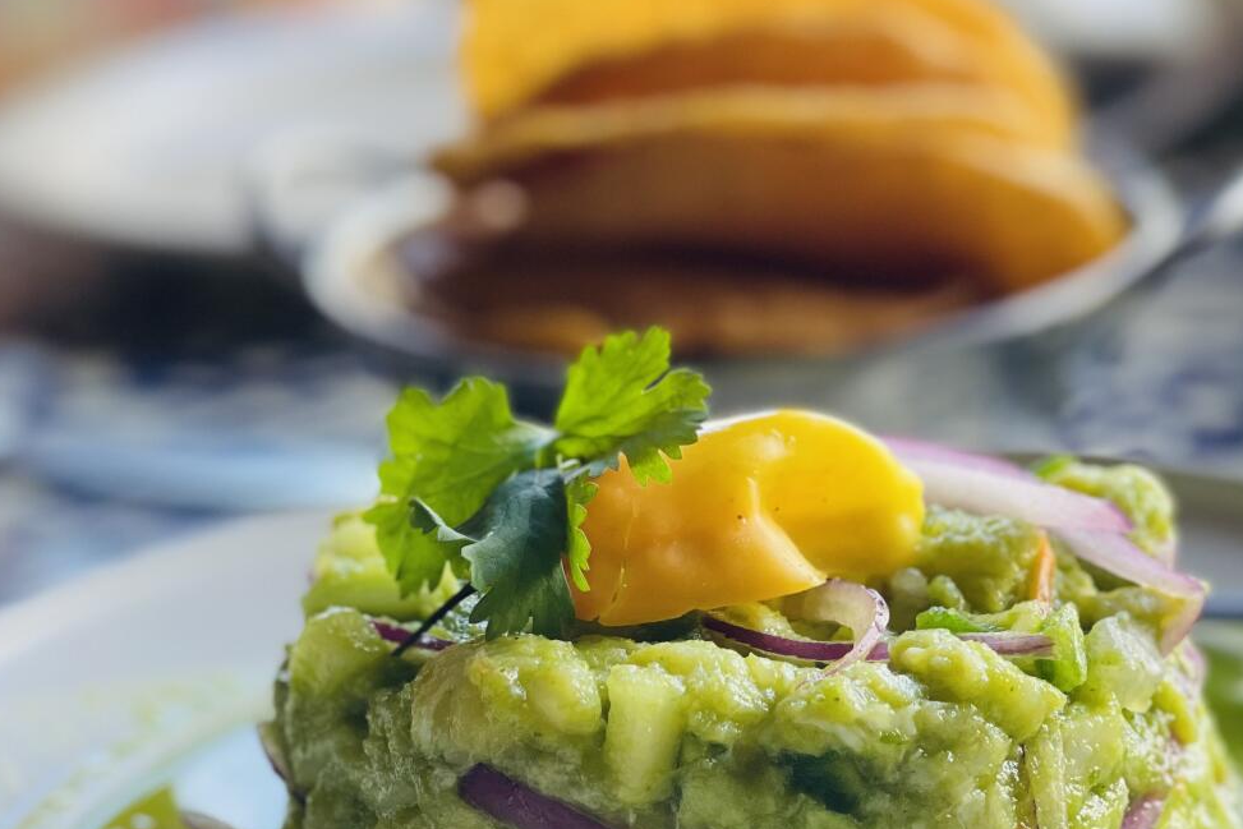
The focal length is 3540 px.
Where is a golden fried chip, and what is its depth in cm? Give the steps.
Pixel: (838, 207)
Endpoints: (525, 189), (1120, 213)
Apparent size = √((1120 − 525)² + (213 − 189)²) = 595 px
Real size ≈ 9.7 cm
Depth = focal length × real size ÷ apparent size = 3540 × 9.7 ÷ 595 = 57.7 cm
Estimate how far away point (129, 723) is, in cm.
45.9
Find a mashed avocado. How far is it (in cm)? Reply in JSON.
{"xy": [764, 814], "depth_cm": 36.9}
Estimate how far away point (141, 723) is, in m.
0.46
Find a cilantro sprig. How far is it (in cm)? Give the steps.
Pixel: (525, 477)
Endpoints: (395, 575), (693, 371)
Apparent size = √((693 − 395)² + (575 − 371)²) = 361 px
Real size ≈ 4.0 cm
Depth = focal length × real size ÷ apparent size = 3540 × 4.0 ÷ 361 = 39.2 cm
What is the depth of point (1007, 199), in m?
0.58
